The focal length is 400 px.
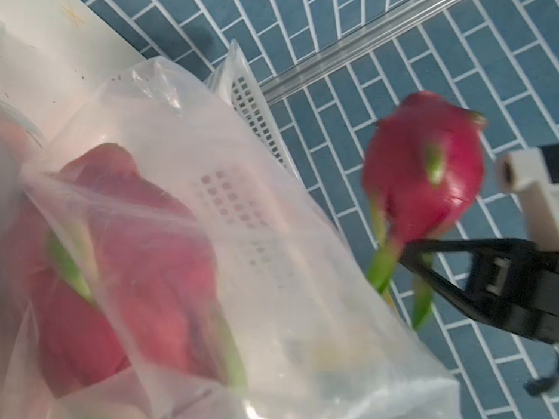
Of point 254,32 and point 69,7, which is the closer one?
point 69,7

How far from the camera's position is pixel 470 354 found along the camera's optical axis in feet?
2.372

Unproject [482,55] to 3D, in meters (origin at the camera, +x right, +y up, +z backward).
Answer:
(0.304, 0.231, -0.757)

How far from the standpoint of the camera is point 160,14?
19.14 inches

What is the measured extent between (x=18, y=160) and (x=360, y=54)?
27.23 inches

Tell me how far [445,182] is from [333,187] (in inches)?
16.94

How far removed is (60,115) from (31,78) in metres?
0.031

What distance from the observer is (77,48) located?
322 mm

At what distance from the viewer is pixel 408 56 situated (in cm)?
77.8

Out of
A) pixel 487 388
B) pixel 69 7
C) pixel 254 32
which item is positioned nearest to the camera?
pixel 69 7

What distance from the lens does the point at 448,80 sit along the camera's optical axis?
763 mm

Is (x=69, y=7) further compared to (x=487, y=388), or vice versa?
(x=487, y=388)

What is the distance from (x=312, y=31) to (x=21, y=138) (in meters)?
0.585

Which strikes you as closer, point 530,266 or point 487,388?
point 530,266

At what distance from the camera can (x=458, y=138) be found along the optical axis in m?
0.358

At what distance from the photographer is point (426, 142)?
0.356 m

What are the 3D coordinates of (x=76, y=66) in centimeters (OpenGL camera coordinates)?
(-17.2, 11.4, -30.8)

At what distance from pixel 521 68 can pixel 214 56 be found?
472mm

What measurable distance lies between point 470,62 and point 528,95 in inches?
3.59

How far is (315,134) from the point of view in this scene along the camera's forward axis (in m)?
0.797

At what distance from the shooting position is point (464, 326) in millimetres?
728

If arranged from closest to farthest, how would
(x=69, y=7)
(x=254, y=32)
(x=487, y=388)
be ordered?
(x=69, y=7)
(x=254, y=32)
(x=487, y=388)

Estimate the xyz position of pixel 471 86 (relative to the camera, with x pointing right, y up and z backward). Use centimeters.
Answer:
(28.9, 18.5, -75.7)
